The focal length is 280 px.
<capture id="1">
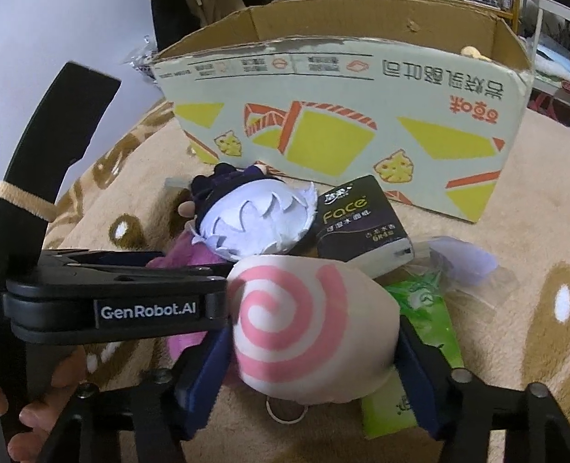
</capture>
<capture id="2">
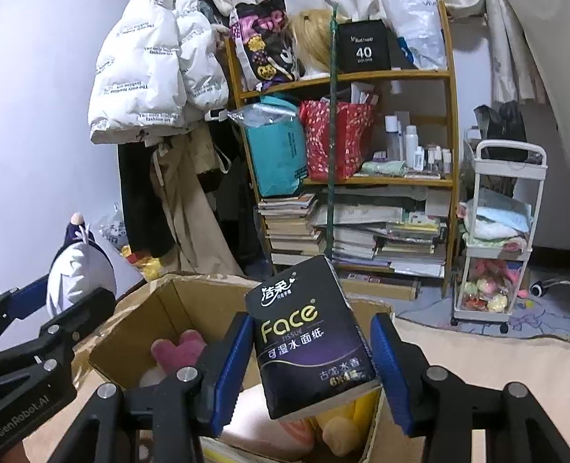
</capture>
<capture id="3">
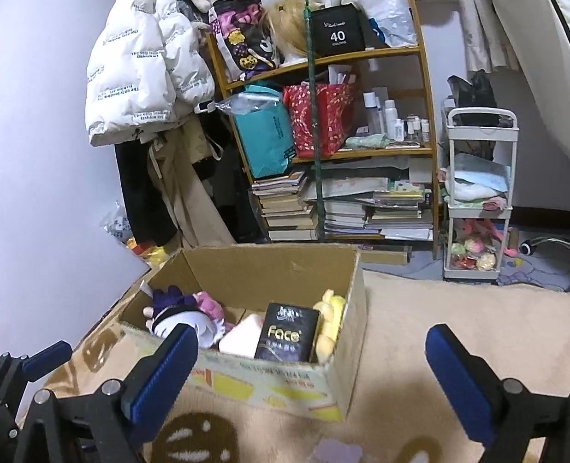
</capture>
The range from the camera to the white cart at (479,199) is 0.656 m.
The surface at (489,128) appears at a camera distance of 0.531 m.
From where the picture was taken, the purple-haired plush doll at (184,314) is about 0.280 m away.
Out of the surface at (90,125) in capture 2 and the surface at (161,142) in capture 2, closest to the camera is the surface at (90,125) in capture 2.
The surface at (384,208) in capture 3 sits 0.990 m from the camera.
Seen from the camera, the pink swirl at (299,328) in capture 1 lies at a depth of 0.087 m.
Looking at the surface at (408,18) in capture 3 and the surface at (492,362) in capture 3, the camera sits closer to the surface at (492,362) in capture 3.
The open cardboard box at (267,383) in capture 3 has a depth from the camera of 0.211 m.
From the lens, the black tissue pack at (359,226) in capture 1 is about 0.140 m away.
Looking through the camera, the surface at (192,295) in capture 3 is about 0.327 m away.
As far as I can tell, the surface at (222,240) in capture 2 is 1.092 m from the camera.
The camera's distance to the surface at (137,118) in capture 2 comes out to 0.650 m.
